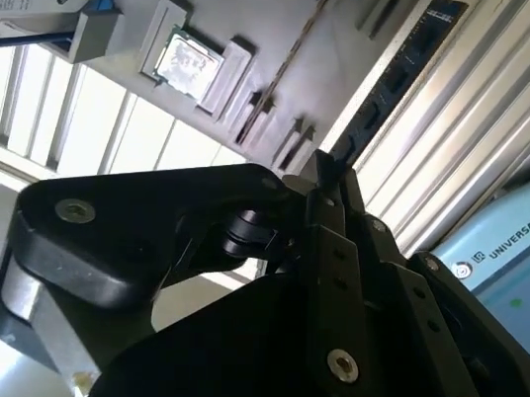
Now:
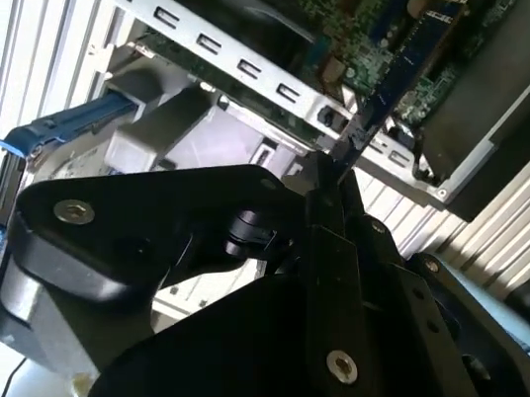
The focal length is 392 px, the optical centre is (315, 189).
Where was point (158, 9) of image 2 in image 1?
out of view
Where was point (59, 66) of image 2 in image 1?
out of view
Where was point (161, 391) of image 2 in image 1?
on the gripper
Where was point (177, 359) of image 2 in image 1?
on the gripper
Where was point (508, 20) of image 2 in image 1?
out of view
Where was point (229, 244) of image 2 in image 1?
on the gripper
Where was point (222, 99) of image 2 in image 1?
out of view
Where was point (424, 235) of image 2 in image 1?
out of view
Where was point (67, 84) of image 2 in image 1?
out of view
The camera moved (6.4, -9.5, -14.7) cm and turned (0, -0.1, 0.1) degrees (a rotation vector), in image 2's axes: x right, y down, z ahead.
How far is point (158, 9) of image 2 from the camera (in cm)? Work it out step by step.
Same point in image 1: out of view, so can't triangulate
Depth by eye ≈ 18.1 cm
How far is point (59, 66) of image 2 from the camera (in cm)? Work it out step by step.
Same point in image 1: out of view, so can't triangulate
Depth by eye ≈ 36.6 cm
